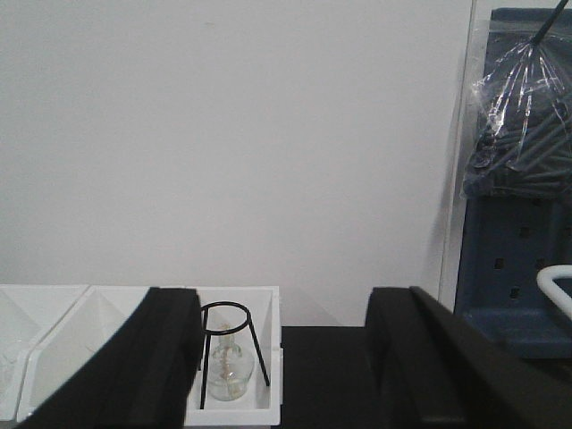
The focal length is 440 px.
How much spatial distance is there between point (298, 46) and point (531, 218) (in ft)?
1.548

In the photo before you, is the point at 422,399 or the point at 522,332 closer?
the point at 422,399

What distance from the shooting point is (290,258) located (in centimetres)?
79.4

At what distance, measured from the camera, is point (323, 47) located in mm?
691

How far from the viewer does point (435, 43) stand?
68.8 centimetres

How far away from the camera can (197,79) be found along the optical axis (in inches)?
27.85

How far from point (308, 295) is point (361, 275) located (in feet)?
0.338

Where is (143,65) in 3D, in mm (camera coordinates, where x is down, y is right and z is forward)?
(-220, -222, 702)

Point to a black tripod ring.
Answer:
(206,361)

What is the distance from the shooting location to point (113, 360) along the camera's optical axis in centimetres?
8.6

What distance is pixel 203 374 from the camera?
58.3cm

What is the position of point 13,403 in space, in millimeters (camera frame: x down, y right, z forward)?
(244, -331, 547)

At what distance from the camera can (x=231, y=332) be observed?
22.95 inches

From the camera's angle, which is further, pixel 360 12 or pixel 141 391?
pixel 360 12

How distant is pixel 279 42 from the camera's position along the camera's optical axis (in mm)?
690

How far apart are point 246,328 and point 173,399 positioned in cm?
56.1

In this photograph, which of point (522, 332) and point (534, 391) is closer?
point (534, 391)

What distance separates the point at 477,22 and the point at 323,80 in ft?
0.798
